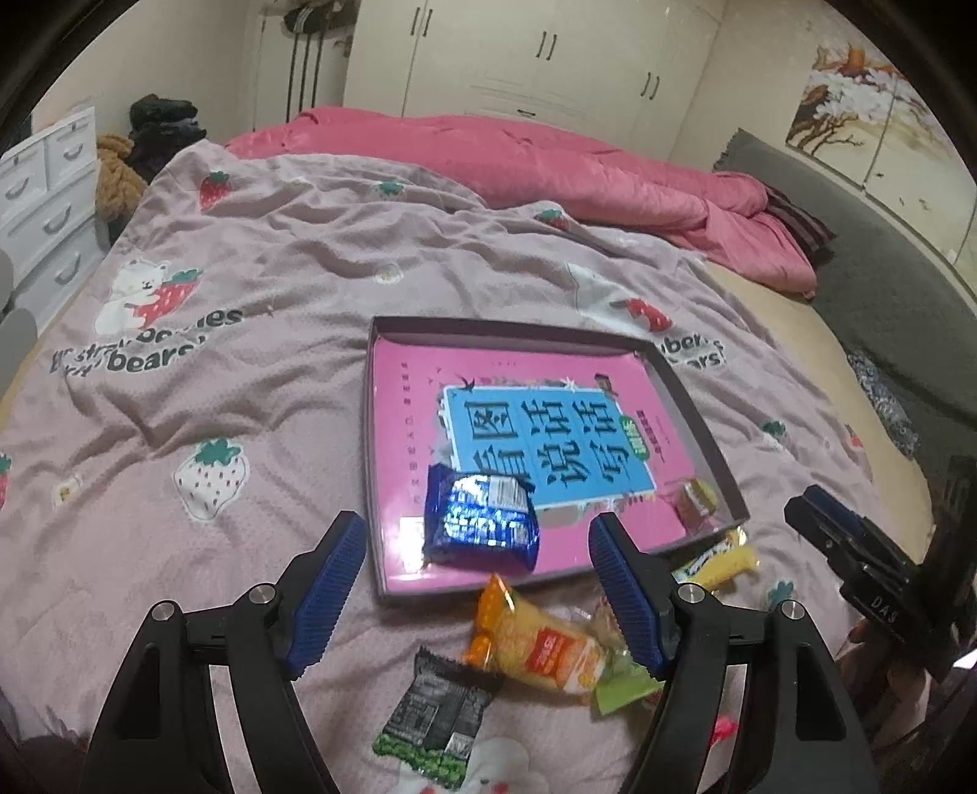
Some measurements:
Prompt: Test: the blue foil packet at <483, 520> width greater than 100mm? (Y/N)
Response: N

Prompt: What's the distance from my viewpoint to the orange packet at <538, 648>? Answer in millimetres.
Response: 166mm

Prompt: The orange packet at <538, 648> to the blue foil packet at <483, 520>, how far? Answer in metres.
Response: 0.083m

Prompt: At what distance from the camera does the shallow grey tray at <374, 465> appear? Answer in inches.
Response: 9.4in

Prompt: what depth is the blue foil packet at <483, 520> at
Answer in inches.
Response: 8.6in

